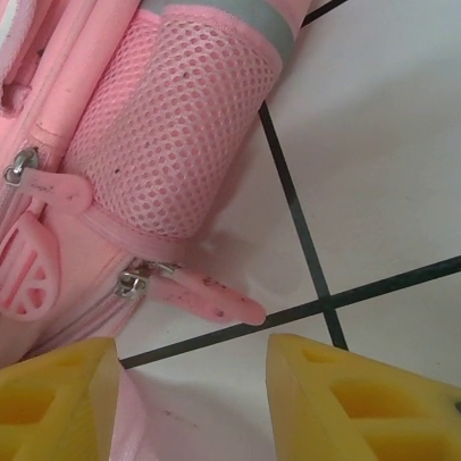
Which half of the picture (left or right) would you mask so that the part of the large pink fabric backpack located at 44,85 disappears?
left
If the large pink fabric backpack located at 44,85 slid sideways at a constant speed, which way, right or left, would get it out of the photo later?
right
